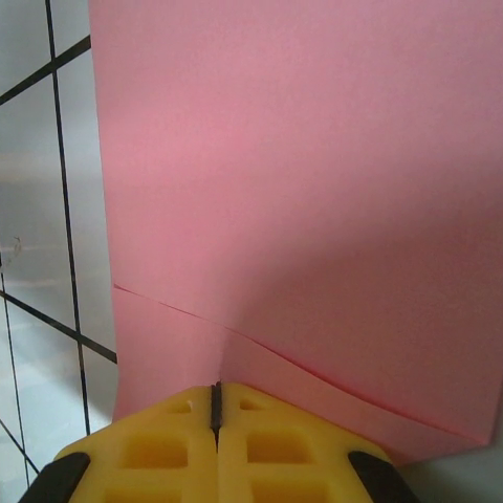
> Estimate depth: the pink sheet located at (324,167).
About 6.8cm.
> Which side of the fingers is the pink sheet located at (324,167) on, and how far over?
1.7cm to the right.
